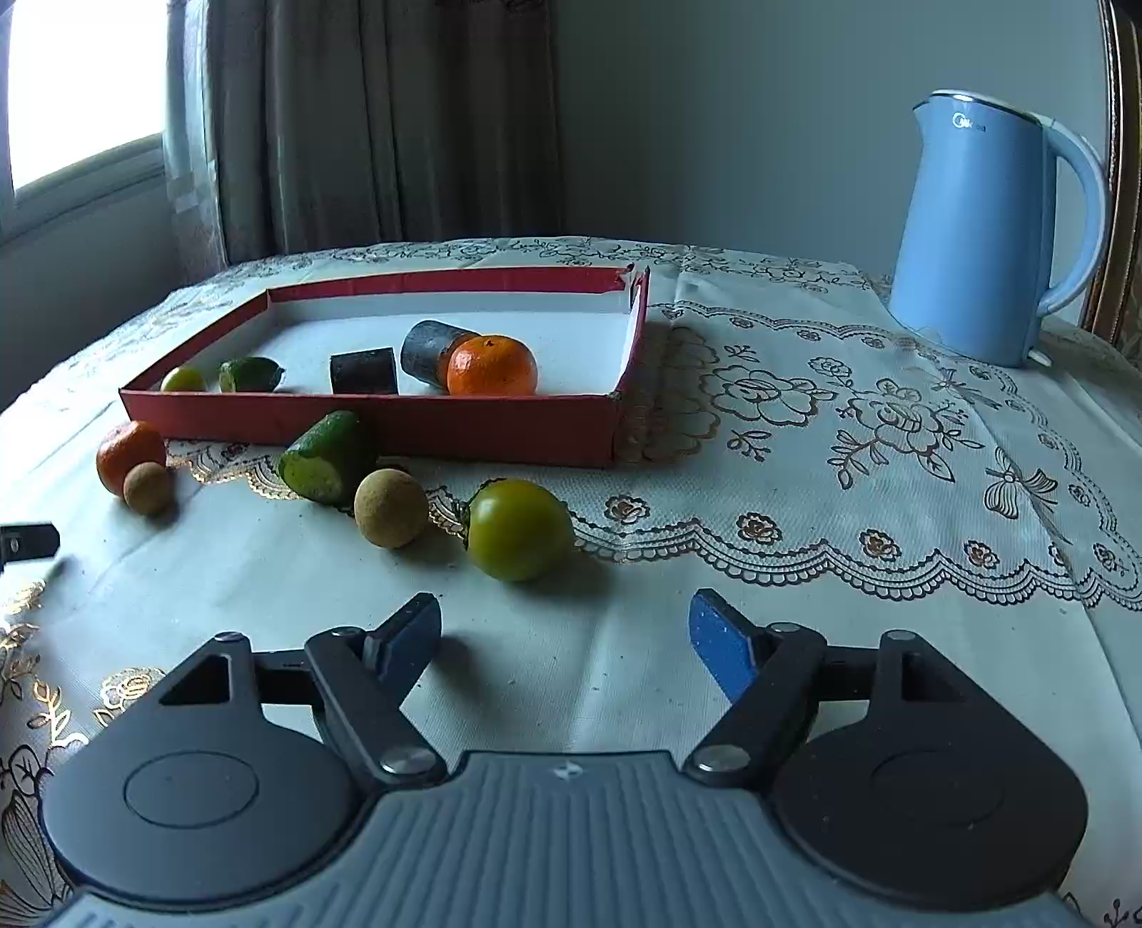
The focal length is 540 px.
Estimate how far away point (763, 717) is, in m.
0.07
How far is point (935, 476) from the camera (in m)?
0.22
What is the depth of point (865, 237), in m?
0.85
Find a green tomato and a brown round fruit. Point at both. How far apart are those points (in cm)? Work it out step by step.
Green tomato: at (520, 529), depth ≈ 16.4 cm
Brown round fruit: at (391, 507), depth ≈ 18.0 cm
Gap in the image plane ≈ 4.7 cm
Depth gap = 18.0 − 16.4 = 1.6 cm
Total distance = √(gap in the image plane² + depth gap²) = √(4.7² + 1.6²) = 5.0 cm
